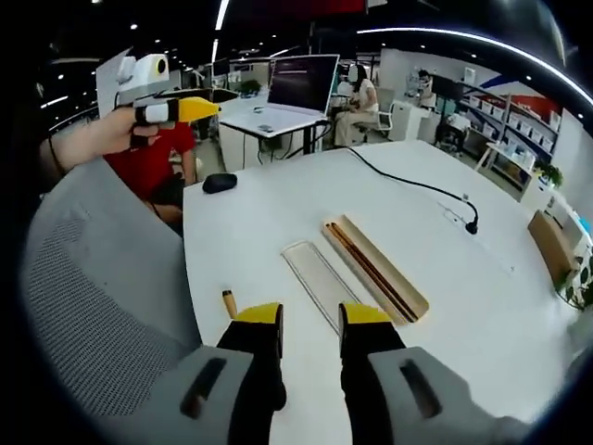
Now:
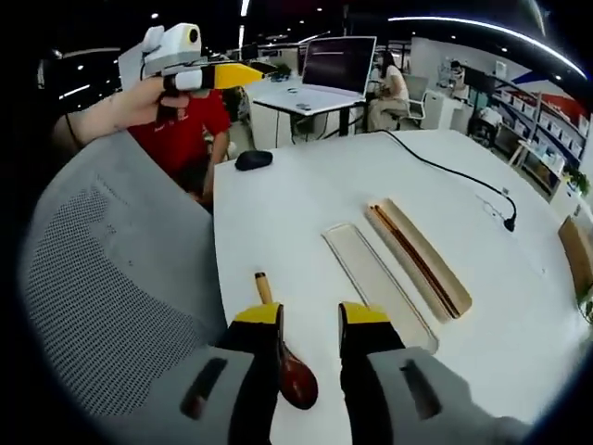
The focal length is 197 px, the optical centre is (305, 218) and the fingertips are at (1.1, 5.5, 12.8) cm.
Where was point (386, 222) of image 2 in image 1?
[342, 238]
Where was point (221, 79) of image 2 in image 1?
[185, 113]
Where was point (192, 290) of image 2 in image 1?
[165, 306]
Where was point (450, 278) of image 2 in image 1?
[406, 286]
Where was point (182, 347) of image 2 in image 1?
[160, 359]
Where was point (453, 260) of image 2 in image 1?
[408, 270]
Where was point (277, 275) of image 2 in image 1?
[242, 292]
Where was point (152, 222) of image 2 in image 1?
[127, 245]
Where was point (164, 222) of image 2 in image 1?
[138, 246]
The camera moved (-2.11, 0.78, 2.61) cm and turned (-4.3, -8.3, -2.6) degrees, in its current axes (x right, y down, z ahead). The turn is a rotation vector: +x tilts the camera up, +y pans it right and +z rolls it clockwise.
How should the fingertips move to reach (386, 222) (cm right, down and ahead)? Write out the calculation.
Same point in image 1: (342, 238)
Lens distortion: too large to triangulate
Depth ≈ 31.2 cm
Right of the camera ≈ 13.7 cm
Down from the camera ≈ 0.6 cm
From the fingertips = (right, down, depth) - fingertips = (13.7, 0.6, 31.2) - (1.1, 5.5, 12.8) = (12.6, -4.9, 18.4) cm
Would the fingertips close on that exact spot? no
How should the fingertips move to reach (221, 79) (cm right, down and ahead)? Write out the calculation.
Same point in image 1: (185, 113)
Lens distortion: too large to triangulate
Depth ≈ 16.3 cm
Right of the camera ≈ -9.3 cm
Down from the camera ≈ -15.4 cm
From the fingertips = (right, down, depth) - fingertips = (-9.3, -15.4, 16.3) - (1.1, 5.5, 12.8) = (-10.4, -20.9, 3.5) cm
Would the fingertips close on that exact spot? no
